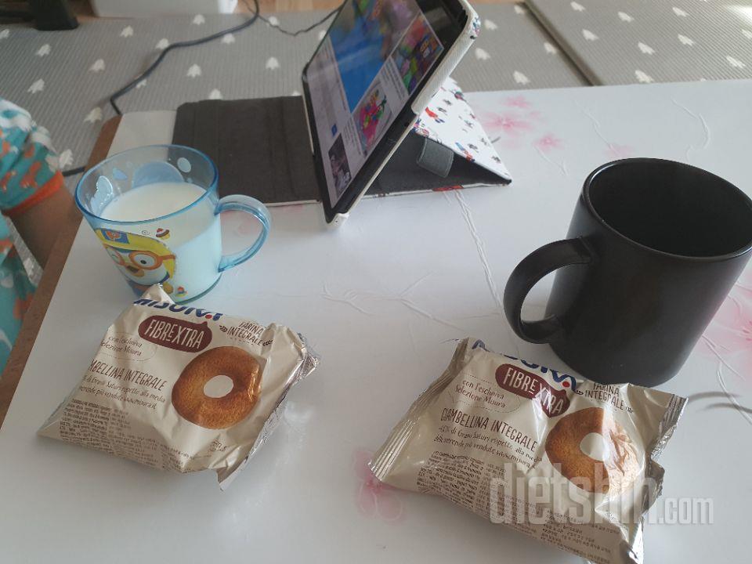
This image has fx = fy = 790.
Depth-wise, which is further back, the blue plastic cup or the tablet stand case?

tablet stand case

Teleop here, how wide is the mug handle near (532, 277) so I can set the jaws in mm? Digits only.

33

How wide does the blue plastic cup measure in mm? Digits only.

99

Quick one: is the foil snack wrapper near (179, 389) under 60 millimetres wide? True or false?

false

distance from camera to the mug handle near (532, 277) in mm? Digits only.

367

